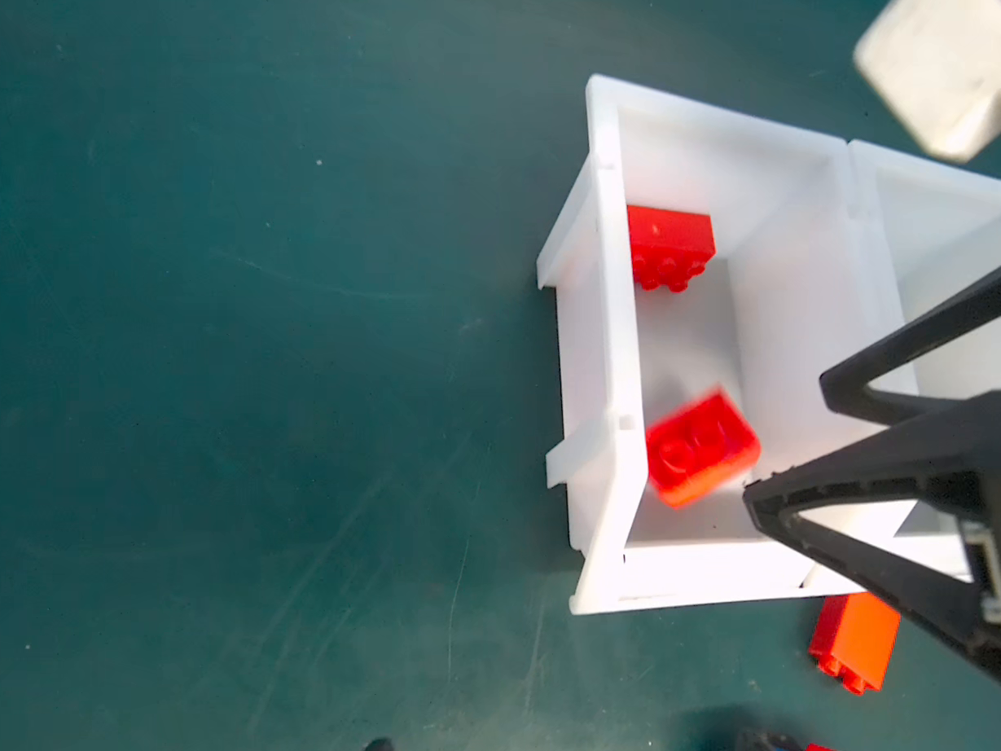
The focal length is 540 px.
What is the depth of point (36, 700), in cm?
17.2
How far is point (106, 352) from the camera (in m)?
0.199
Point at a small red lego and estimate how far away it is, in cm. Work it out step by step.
Position in the image: (859, 623)
Edges: (816, 628), (891, 653)
Span in pixels = sqrt((891 - 816)**2 + (653 - 628)**2) = 79 px
True span ~ 3.7 cm
Distance from the camera = focal length * true span / span in pixels = 540 * 3.7 / 79 = 25.3 cm
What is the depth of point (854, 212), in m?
0.227
